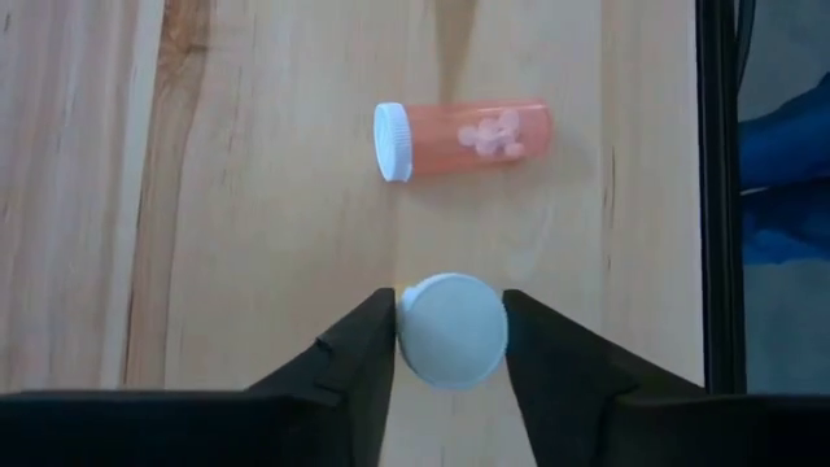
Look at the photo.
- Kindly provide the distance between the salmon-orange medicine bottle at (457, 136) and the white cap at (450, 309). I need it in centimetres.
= 9
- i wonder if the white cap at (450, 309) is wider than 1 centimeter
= Yes
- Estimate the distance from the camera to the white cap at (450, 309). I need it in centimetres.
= 9
